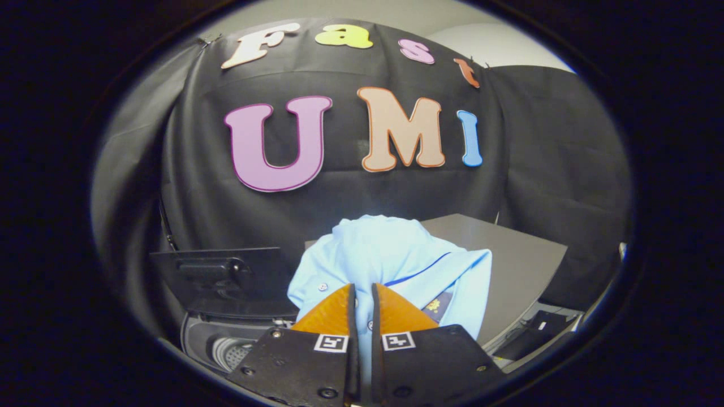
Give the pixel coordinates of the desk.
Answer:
[521, 266]

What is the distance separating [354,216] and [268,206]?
0.838 feet

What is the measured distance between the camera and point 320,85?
1.306 ft

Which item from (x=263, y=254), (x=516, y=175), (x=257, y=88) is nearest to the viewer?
(x=263, y=254)

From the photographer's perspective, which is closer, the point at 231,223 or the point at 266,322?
the point at 266,322

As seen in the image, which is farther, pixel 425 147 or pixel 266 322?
pixel 425 147

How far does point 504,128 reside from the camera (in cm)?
76.5

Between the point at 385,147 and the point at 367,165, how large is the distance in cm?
8.4

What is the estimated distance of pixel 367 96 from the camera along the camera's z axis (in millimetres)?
429

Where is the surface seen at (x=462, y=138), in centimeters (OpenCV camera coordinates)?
(39.6, -33.9, 63.2)

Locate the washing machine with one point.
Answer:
(225, 345)

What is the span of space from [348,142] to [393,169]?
16.9 cm

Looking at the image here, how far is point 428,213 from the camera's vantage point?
0.65 m

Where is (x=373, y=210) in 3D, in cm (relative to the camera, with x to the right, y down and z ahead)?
(2.3, -0.3, 56.6)

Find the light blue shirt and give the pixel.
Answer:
(390, 254)

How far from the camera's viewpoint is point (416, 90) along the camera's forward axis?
0.50m

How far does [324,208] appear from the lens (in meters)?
0.52

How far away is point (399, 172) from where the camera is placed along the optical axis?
55.7 centimetres

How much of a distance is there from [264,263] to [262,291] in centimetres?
8.0

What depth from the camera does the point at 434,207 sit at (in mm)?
650
